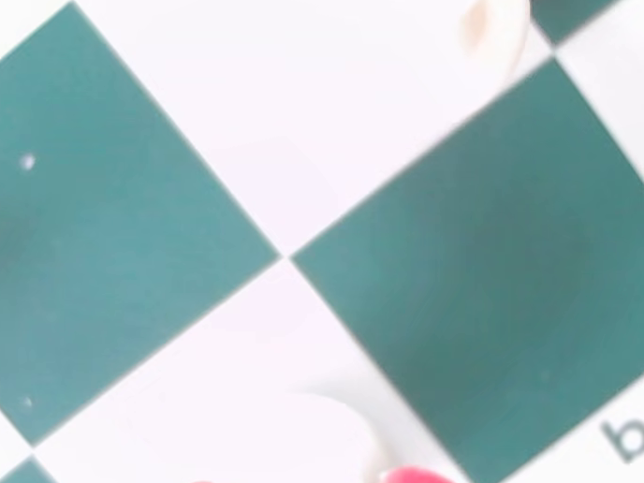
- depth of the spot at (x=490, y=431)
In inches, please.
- 5 in.
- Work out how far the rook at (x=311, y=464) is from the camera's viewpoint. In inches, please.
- Close to 5 in.
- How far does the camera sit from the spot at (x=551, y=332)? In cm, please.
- Estimated at 13 cm.
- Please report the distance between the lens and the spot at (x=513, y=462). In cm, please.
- About 13 cm.
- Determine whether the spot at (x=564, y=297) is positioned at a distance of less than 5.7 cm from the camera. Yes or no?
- no
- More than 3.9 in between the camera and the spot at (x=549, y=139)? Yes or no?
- yes
